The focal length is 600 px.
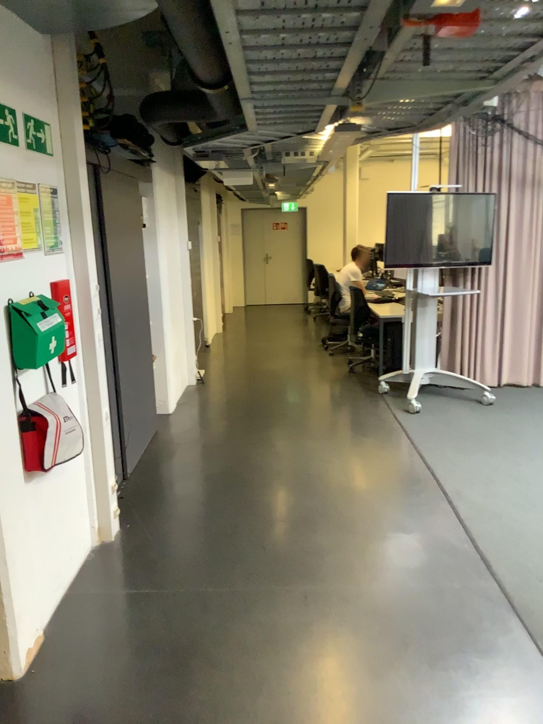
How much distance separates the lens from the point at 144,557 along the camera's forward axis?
3039 mm

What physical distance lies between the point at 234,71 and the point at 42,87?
3.67 ft

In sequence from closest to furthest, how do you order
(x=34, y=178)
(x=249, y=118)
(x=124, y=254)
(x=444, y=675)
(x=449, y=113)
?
(x=444, y=675)
(x=34, y=178)
(x=249, y=118)
(x=449, y=113)
(x=124, y=254)

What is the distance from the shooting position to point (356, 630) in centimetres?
245

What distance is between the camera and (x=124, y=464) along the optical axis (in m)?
4.10

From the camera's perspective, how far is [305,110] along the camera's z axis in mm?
2580

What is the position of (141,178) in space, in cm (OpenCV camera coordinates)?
(-91, -124, 423)

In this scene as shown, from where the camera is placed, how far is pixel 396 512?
344cm

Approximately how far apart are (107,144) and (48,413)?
1822mm

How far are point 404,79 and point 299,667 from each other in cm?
221

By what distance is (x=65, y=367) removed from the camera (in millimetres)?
2707

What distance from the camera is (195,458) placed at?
4293 millimetres

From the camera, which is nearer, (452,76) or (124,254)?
(452,76)

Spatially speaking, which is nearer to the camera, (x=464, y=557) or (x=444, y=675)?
(x=444, y=675)

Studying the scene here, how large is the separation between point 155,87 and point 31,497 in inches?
78.7

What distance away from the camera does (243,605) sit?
263cm

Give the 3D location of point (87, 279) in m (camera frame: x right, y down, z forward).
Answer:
(-0.92, -0.37, 3.02)

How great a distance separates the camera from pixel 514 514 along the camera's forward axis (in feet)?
10.9

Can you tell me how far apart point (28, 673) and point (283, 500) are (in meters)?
1.71

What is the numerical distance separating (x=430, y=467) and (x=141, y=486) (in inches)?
75.7

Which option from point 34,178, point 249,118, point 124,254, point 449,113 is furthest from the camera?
point 124,254

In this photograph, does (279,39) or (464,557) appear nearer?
(279,39)

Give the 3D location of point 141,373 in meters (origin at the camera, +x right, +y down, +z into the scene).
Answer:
(-0.98, 0.15, 4.54)
